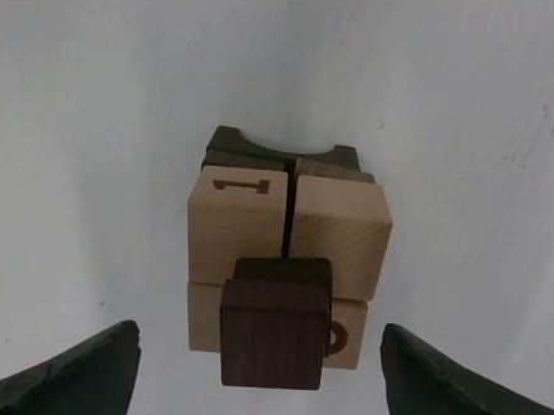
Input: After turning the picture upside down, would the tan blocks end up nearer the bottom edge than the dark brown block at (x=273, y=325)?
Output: yes
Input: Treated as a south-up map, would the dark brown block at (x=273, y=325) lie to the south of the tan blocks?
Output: no
